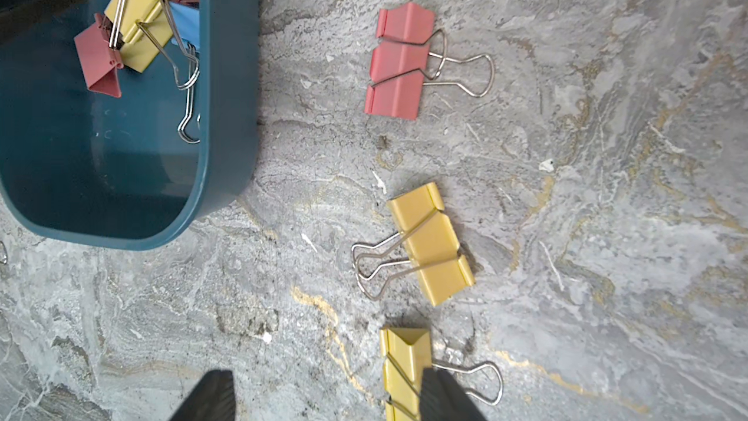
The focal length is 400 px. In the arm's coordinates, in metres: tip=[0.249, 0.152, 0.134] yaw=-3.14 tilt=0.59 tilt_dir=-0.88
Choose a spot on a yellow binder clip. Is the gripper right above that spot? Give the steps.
Yellow binder clip: pixel (425, 234)
Going straight down, the gripper lands at: (416, 273)
Gap right in the image ~ 0.003 m
Gap up in the image ~ 0.017 m
Image right, in the arm's axes = (cos(yaw), sin(yaw)) = (cos(-3.14), sin(-3.14)) = (-1.000, -0.002)
Image up, in the arm's axes = (-sin(yaw), cos(yaw)) = (0.002, -1.000)
Move = gap right * image right + gap up * image up = 0.003 * (-1.000, -0.002) + 0.017 * (0.002, -1.000) = (-0.003, -0.017) m
Goal = tip + move = (0.249, 0.152) + (-0.003, -0.017) = (0.246, 0.135) m
Length of the move = sqrt((-0.003)**2 + (-0.017)**2) = 0.017 m
Lined up (within 0.02 m)? 0.017 < 0.02, so yes
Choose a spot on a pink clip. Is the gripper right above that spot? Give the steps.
Pink clip: pixel (99, 59)
Going straight down, the gripper lands at: (416, 273)
Gap right in the image ~ -0.209 m
Gap up in the image ~ 0.111 m
Image right, in the arm's axes = (cos(yaw), sin(yaw)) = (cos(-3.14), sin(-3.14)) = (-1.000, -0.002)
Image up, in the arm's axes = (-sin(yaw), cos(yaw)) = (0.002, -1.000)
Move = gap right * image right + gap up * image up = -0.209 * (-1.000, -0.002) + 0.111 * (0.002, -1.000) = (0.209, -0.111) m
Goal = tip + move = (0.249, 0.152) + (0.209, -0.111) = (0.458, 0.041) m
Length of the move = sqrt(0.209**2 + (-0.111)**2) = 0.237 m
Lined up (within 0.02 m)? 0.237 >= 0.02, so no
